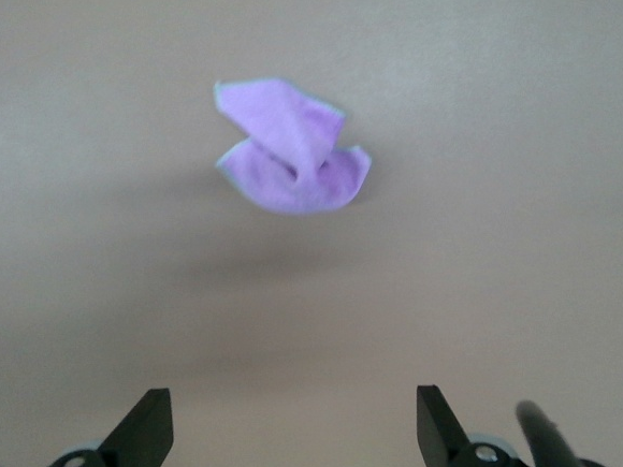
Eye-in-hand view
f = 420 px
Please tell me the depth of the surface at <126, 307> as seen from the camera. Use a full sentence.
In camera coordinates, the surface at <126, 307> has a depth of 54.2 centimeters.
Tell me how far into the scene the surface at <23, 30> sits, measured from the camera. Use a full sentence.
The z-distance from the camera to the surface at <23, 30> is 46.1 centimeters.
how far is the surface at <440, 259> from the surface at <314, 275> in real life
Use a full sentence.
The distance of the surface at <314, 275> from the surface at <440, 259> is about 15.7 centimeters.
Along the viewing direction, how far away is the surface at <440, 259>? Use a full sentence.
In camera coordinates, the surface at <440, 259> has a depth of 50.3 centimeters.
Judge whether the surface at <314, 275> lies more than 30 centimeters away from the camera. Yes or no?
Yes.
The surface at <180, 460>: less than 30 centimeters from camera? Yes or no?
No.
